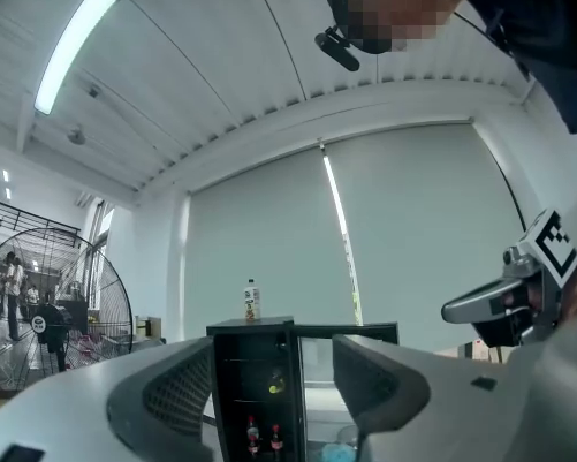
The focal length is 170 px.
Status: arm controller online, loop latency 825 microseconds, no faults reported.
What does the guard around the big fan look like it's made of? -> Thin black metal wire
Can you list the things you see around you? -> I see a small black fridge with its door open, bottles, a large fan, window blinds, a ceiling light, gripper jaws and part of a person.
Range to the point at x=268, y=305 (metres)? Format: JSON -> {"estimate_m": 1.41}
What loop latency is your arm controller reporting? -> My arm controller is reporting a loop latency of 825 microseconds.
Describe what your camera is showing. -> It's a low, wide-angle view of a bright indoor space where an open black mini fridge holding a few bottles stands in front of large pale blinds, with a big fan on the left and a person partly visible at the upper right.
What's the range from the camera to the white label at x=250, y=301 (metres)? Format: JSON -> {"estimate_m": 0.88}
Need to know the nearer one: the black fridge at x=251, y=328 or the point at x=410, y=222. Format: JSON -> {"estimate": "black fridge at x=251, y=328"}
